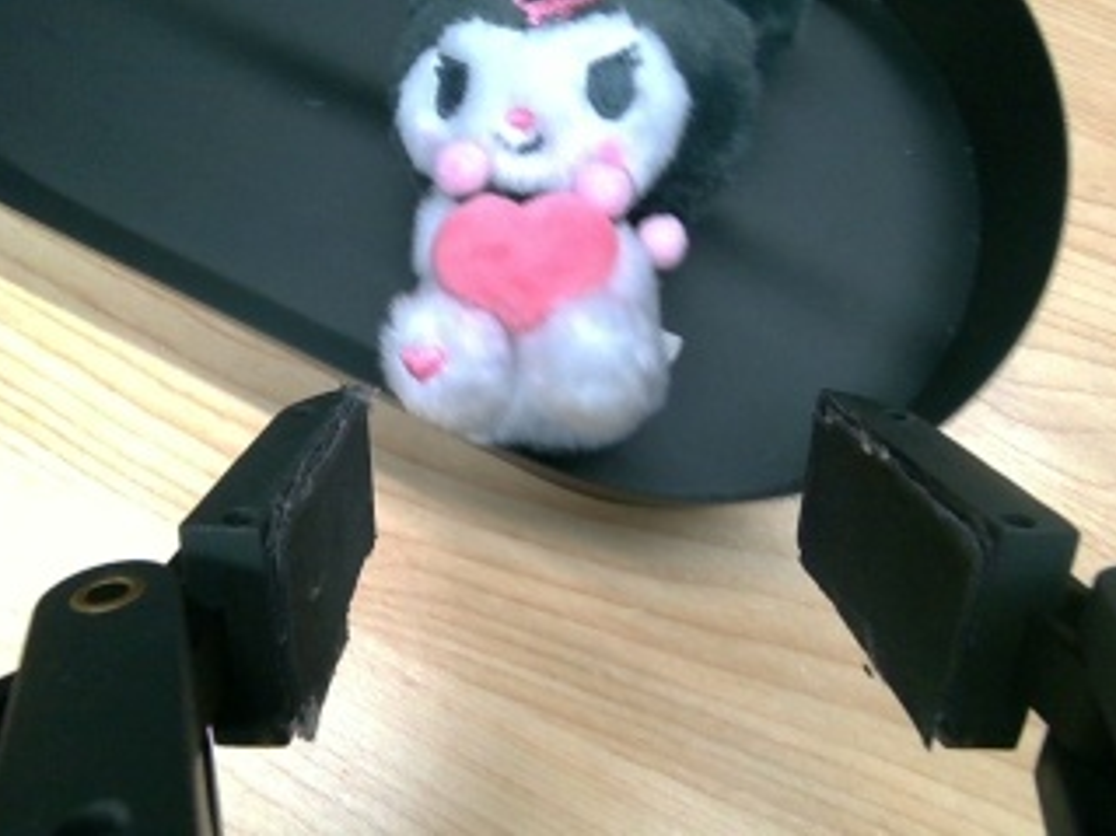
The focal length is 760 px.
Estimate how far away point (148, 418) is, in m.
0.17
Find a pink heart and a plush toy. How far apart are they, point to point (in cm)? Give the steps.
Pink heart: at (526, 253), depth ≈ 13.6 cm
Plush toy: at (575, 110), depth ≈ 14.3 cm
Offset in the image plane ≈ 3.0 cm
Depth offset = 14.3 - 13.6 = 0.7 cm
Distance = √(offset in the image plane² + depth offset²) = √(3.0² + 0.7²) = 3.1 cm
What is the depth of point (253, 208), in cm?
18.3
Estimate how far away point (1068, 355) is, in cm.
17.9
